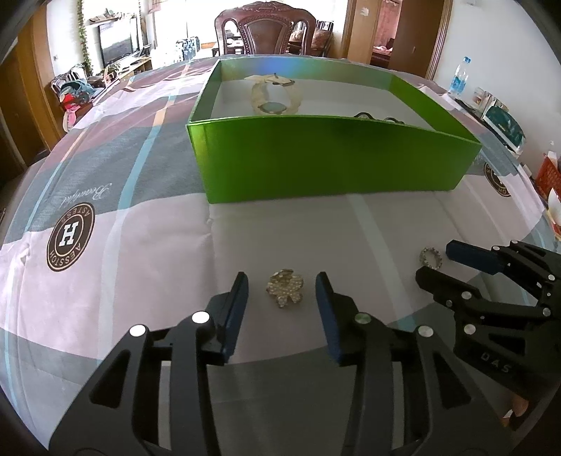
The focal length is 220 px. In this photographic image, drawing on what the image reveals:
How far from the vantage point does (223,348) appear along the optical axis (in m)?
0.065

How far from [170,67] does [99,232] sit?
611mm

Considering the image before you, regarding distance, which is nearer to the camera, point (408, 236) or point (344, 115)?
point (408, 236)

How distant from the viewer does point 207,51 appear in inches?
142.31

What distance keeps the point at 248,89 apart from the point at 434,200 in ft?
0.911

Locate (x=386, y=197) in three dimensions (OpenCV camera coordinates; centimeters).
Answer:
(9.8, -2.3, 18.2)

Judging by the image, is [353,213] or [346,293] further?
[353,213]

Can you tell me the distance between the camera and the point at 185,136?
22.3 centimetres

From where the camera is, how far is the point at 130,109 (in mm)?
293

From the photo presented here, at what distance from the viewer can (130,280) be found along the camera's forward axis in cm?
12.2

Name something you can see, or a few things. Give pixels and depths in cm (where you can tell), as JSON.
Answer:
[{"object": "cream watch", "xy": [275, 94], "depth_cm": 21.6}, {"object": "carved wooden chair", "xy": [265, 27]}, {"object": "pearl flower brooch", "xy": [285, 287], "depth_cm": 12.8}, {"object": "green box", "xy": [333, 164], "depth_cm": 14.8}, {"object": "ring", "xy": [430, 257]}, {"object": "red basket", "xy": [549, 173]}]

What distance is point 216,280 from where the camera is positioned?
0.130 m

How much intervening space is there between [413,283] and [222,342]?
0.447 ft

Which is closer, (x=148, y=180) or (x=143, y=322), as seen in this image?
(x=143, y=322)

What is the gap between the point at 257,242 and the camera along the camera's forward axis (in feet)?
0.486

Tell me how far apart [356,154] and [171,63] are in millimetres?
4954

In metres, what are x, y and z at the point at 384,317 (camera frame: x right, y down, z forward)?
(0.067, 0.062, 0.119)

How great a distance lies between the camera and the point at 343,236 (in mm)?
154
